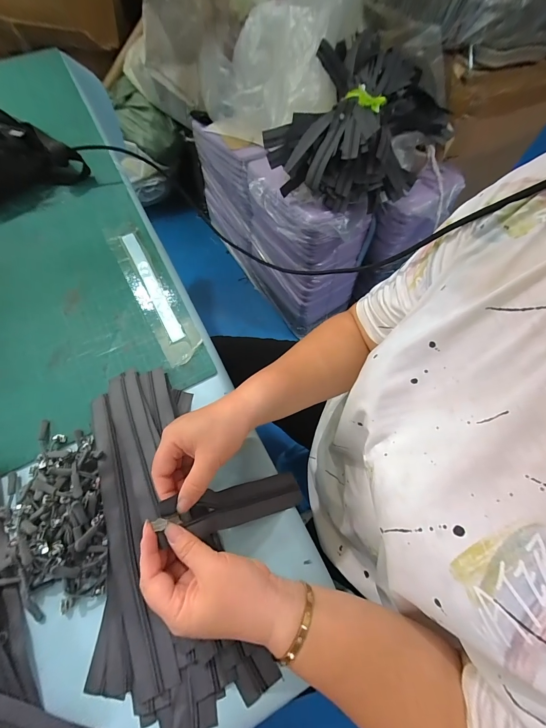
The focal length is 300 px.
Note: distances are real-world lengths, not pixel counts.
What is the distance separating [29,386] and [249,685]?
41.1cm

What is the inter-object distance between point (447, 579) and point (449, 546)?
0.072ft

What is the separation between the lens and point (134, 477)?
341 mm

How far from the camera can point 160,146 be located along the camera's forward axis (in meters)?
1.256

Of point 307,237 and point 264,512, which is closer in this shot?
point 264,512

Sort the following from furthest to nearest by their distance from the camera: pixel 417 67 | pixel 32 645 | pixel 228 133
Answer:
pixel 228 133 → pixel 417 67 → pixel 32 645

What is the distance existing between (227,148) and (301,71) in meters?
0.368

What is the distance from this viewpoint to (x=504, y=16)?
0.800 meters

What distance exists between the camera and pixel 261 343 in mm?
627

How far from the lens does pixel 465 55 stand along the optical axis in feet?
2.740

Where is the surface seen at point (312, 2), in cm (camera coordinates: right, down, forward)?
(9.1, -83.8, 70.6)

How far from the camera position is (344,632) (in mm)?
257

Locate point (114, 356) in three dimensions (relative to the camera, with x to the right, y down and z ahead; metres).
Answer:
(-0.215, -0.010, 0.413)

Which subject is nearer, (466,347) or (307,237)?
(466,347)

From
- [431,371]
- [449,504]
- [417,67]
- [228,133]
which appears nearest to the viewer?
[449,504]

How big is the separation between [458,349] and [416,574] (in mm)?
171

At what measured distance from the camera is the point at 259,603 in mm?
248

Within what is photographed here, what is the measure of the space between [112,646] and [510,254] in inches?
18.84

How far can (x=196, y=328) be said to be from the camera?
1.412 feet

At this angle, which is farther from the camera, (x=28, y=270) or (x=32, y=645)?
(x=28, y=270)

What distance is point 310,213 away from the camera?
85.0cm

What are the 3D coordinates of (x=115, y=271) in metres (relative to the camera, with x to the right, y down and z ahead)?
(-0.241, -0.141, 0.465)

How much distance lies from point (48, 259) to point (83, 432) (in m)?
0.293
